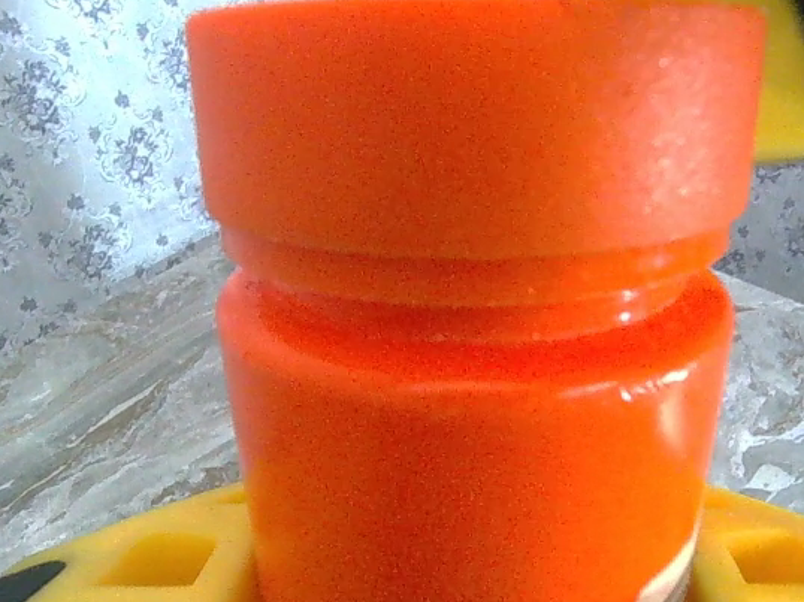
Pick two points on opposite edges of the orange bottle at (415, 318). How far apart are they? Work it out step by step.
Physical size ≈ 4.8 cm
Opposite edges: (218, 318), (731, 318)
Size in pixels = 731 - 218 = 513 px
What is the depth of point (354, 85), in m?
0.039
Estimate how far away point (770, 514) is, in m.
0.073
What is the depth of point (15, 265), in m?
0.430
